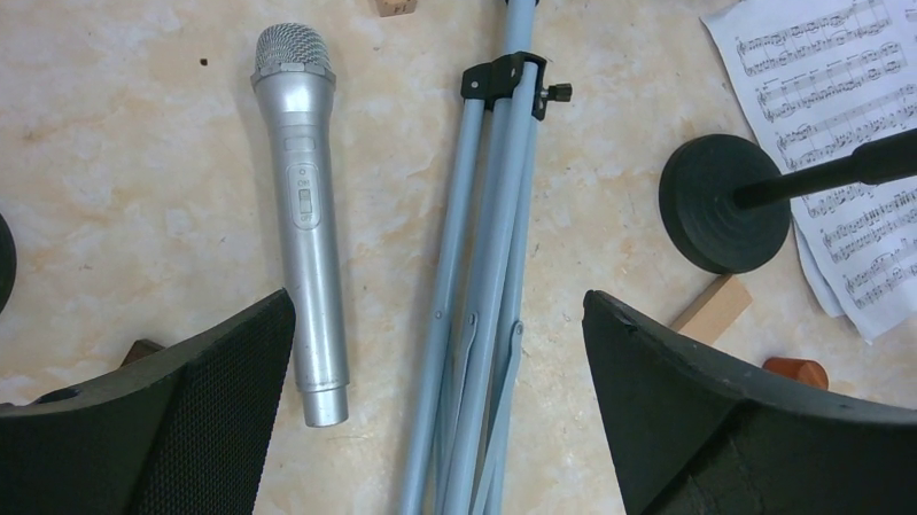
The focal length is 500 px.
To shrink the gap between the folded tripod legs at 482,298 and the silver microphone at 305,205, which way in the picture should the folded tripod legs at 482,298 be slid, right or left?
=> Left
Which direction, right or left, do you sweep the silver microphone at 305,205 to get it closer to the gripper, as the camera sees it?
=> Right
